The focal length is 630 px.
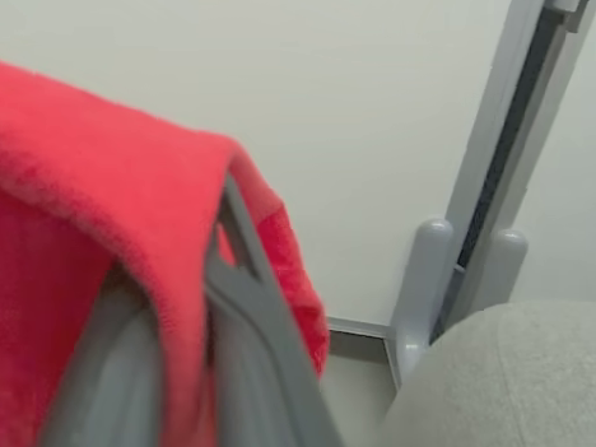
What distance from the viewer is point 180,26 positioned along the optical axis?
2.027 ft

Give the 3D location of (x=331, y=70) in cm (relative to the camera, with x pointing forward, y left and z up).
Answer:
(64.7, -3.4, 15.8)

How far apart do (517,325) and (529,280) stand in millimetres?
364

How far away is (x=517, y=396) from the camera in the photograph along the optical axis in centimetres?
39.6

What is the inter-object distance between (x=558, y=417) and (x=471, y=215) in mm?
392

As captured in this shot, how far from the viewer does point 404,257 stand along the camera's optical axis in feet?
2.546

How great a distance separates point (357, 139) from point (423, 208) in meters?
0.116

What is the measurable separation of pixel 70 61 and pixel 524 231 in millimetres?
543

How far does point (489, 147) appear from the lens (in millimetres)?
699

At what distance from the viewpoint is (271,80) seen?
25.66 inches

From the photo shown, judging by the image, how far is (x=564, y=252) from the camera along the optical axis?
77.0cm

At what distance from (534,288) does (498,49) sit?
30.6 centimetres

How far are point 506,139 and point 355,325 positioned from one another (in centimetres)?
29.7

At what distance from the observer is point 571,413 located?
1.233 feet

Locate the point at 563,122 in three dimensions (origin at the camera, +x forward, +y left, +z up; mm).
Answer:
(681, -270, 105)

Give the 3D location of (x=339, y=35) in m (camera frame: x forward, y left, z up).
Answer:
(0.626, -0.042, 0.190)

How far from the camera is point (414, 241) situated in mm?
760

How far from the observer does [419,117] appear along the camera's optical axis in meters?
0.677
